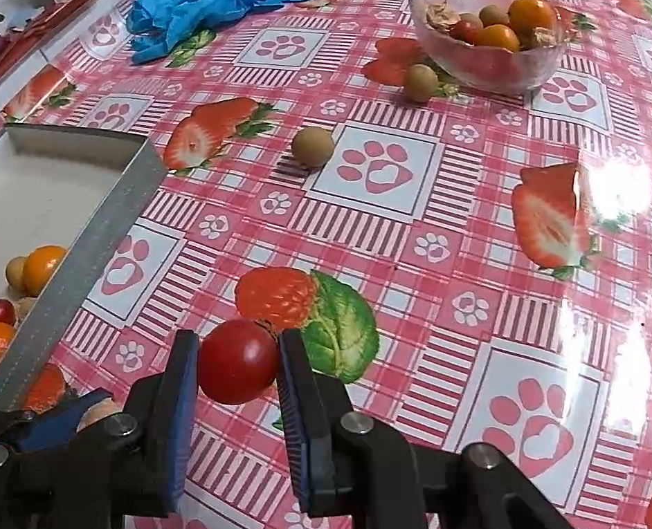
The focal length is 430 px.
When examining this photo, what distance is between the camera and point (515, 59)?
0.237 m

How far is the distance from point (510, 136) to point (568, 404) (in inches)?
6.83

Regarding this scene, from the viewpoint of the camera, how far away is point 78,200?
0.923 feet

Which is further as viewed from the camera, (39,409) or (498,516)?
(39,409)

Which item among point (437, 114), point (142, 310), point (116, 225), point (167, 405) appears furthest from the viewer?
point (437, 114)

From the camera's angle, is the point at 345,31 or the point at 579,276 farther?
the point at 345,31

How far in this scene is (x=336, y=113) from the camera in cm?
29.3

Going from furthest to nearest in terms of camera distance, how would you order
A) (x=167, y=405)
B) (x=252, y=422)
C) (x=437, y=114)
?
(x=437, y=114) → (x=252, y=422) → (x=167, y=405)

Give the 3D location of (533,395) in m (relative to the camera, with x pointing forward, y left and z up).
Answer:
(0.178, -0.101, -0.062)

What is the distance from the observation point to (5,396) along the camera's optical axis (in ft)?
0.612

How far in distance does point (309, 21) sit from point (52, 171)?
0.932 ft

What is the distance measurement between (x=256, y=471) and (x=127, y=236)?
0.175 m

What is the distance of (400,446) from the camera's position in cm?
7.5

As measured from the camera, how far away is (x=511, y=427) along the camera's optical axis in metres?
0.173

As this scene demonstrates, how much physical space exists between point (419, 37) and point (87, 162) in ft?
0.933

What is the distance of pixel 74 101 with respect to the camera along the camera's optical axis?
14.60 inches

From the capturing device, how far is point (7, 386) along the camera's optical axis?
7.36 inches

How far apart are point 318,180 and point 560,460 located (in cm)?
21.0

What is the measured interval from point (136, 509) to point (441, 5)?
0.354 meters

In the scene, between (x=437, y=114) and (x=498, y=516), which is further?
(x=437, y=114)

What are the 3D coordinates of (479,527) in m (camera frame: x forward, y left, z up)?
(0.059, -0.028, -0.044)

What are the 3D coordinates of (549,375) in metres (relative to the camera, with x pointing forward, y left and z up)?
(0.181, -0.111, -0.054)

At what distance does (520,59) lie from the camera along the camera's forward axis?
236mm
